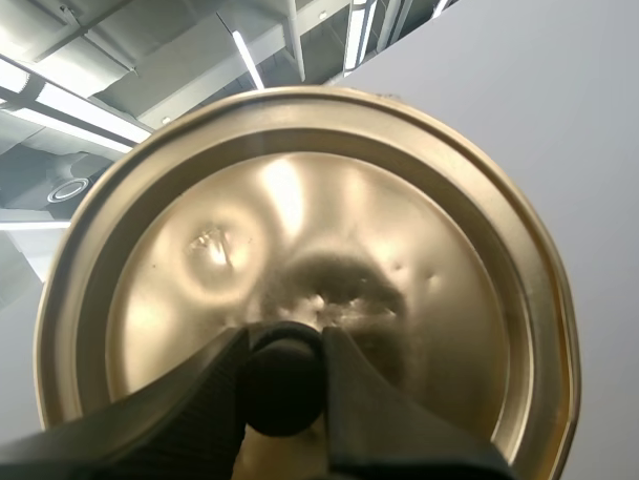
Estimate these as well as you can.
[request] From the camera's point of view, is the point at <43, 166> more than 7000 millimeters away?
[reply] No.
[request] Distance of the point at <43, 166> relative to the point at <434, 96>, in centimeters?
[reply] Approx. 339.6 centimeters.
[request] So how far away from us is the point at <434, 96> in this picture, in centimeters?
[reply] Approx. 43.1 centimeters.
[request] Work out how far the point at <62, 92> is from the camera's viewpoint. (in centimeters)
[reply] Approx. 190.2 centimeters.
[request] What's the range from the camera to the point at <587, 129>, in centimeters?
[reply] Approx. 39.8 centimeters.
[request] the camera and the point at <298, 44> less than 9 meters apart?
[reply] Yes.
